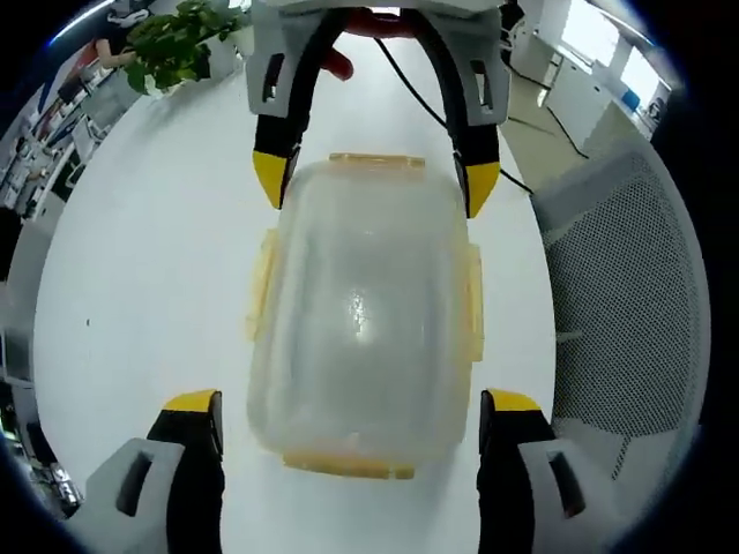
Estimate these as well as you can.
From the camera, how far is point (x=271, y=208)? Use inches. I'd estimate 8.6 inches.
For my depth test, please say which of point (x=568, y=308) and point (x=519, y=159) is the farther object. Point (x=519, y=159) is farther.
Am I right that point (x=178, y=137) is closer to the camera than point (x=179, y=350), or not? No
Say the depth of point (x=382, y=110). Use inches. About 10.5 inches from the camera.
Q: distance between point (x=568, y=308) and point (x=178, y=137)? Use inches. Somewhere around 24.4 inches.
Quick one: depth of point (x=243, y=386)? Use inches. Looks like 6.6 inches.
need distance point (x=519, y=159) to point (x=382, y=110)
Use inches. My estimate is 62.5 inches.
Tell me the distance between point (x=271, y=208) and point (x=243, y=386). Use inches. 6.4 inches
